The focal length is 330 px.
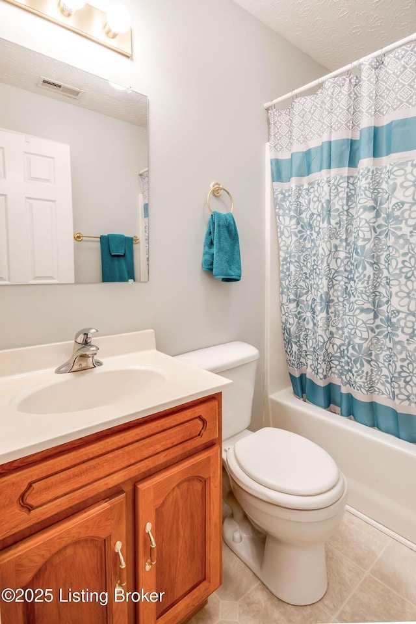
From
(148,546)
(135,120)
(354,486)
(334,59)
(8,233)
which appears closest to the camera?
(148,546)

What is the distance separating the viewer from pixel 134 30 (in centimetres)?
127

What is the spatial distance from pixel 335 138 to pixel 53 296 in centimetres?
142

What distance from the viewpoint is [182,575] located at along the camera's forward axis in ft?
3.16

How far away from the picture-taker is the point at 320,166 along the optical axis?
64.2 inches

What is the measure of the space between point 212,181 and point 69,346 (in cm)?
99

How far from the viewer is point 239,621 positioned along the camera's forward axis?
3.62 ft

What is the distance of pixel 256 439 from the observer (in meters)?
1.36

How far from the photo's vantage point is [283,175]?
179 cm

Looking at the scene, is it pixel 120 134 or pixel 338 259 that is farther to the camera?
pixel 338 259

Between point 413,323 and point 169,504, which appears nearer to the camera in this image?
point 169,504

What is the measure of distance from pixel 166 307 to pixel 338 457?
112 cm

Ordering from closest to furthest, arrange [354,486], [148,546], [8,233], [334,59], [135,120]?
[148,546]
[8,233]
[135,120]
[354,486]
[334,59]

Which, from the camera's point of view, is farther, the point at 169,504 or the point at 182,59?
the point at 182,59

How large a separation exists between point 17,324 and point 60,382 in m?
0.26

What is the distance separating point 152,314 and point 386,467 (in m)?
1.22

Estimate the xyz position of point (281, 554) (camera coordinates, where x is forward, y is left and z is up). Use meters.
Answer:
(1.19, -0.26, -0.88)

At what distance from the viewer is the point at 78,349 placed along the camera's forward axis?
43.7 inches

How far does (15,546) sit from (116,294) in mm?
843

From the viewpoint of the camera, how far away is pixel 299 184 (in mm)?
1729

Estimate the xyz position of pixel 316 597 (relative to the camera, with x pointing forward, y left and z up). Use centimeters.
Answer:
(117, -39, -101)

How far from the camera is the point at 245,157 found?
171cm

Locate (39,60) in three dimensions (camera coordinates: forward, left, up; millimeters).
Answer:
(1083, 551, 826)
